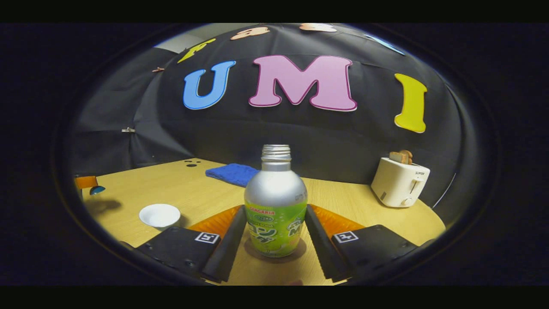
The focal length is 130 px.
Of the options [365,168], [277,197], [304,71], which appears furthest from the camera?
[365,168]

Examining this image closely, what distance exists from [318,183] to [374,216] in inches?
9.61

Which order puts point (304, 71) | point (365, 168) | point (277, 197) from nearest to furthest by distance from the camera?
point (277, 197) → point (304, 71) → point (365, 168)

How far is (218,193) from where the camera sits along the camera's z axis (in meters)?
0.314

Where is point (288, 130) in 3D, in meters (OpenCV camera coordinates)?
(0.047, -0.130, 0.424)

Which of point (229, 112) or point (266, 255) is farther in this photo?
point (229, 112)

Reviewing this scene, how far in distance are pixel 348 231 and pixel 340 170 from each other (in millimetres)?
419

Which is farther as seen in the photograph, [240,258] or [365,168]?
[365,168]

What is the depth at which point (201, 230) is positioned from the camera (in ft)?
0.260

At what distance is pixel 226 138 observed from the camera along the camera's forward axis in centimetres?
48.0

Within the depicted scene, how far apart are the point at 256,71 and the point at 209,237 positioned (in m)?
0.502

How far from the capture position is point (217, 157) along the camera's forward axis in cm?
54.3

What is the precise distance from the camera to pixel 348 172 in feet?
1.434

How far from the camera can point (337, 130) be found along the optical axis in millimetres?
383

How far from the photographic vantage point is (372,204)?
0.915ft

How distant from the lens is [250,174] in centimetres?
43.7

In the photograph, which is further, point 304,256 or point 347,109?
point 347,109

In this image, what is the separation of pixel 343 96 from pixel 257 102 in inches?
11.44

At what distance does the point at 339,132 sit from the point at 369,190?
0.270 m

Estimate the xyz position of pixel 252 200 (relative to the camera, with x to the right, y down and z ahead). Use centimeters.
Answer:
(-1.9, 3.6, 11.0)

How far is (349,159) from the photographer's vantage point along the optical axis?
415 mm

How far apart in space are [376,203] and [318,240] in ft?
1.161

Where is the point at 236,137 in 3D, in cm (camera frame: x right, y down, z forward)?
(-14.4, -11.6, 47.2)
